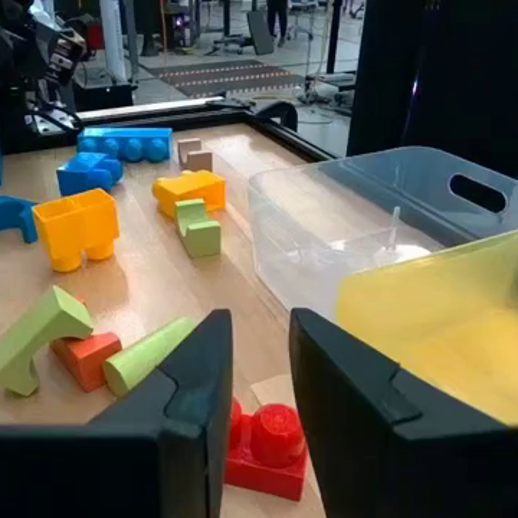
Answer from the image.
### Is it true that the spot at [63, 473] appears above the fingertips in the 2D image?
No

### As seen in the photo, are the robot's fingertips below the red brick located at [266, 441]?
No

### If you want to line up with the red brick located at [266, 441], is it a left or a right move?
Right

